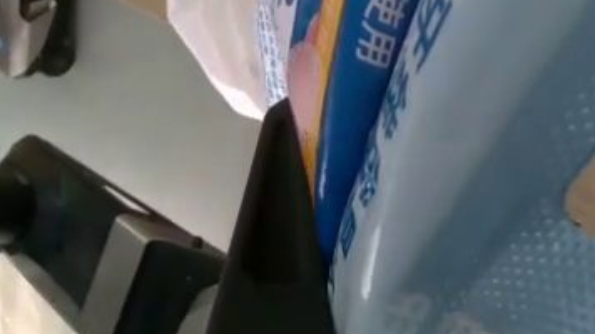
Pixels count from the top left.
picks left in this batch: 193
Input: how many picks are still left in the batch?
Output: There are 193 picks left in the batch.
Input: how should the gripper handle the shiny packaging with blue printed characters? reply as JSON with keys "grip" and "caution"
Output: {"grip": "gentle, even pressure on a flat part of the packaging", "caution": "avoid poking it with the fingertip, the film could tear"}
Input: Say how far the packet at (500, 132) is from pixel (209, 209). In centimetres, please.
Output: It's about 153.5 cm.
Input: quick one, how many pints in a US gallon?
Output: There are 8 US pints in a US gallon.
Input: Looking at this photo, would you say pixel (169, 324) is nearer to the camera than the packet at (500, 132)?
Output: Nope.
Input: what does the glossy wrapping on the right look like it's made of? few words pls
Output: thin plastic film
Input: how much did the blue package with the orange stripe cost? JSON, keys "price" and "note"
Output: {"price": null, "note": "can't tell the cost from this photo"}
